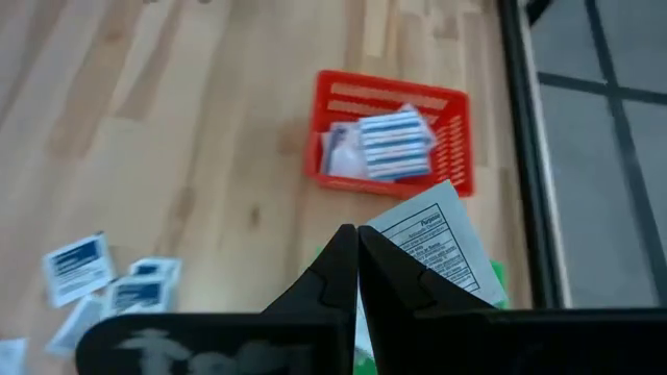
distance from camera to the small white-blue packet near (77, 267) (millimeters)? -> Around 293 millimeters.
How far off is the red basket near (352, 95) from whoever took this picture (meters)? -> Around 0.345 meters.
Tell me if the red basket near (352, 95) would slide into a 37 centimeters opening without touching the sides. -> Yes.
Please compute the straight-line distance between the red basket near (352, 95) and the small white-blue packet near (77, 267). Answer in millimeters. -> Around 296 millimeters.
